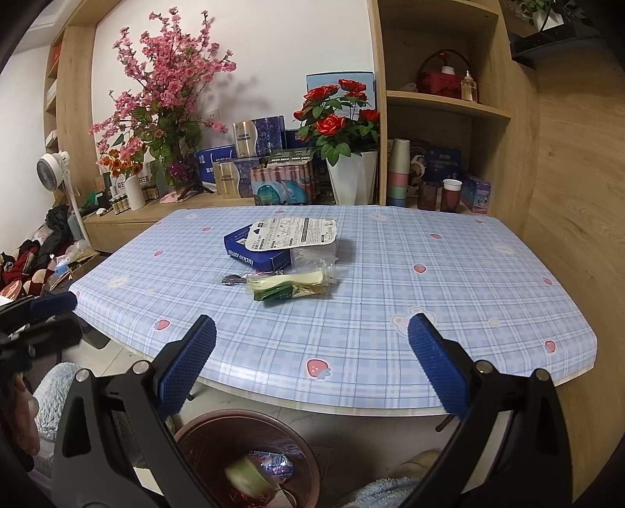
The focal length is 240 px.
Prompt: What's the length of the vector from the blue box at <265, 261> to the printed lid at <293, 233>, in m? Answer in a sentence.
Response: Going straight from the blue box at <265, 261> to the printed lid at <293, 233> covers 0.076 metres.

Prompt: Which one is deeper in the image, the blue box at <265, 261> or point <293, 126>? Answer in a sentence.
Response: Between point <293, 126> and the blue box at <265, 261>, the more distant from the lens is point <293, 126>.

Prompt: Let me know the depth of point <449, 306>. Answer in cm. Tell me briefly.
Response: The z-distance from the camera to point <449, 306> is 32.8 centimetres.

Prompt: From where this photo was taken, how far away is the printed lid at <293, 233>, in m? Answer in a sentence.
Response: Measured from the camera, the printed lid at <293, 233> is 0.445 metres away.

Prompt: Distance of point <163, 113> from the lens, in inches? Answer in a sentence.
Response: From where the picture was taken, point <163, 113> is about 33.6 inches away.

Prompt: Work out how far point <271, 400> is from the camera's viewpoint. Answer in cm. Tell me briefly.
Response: Point <271, 400> has a depth from the camera of 24.4 centimetres.

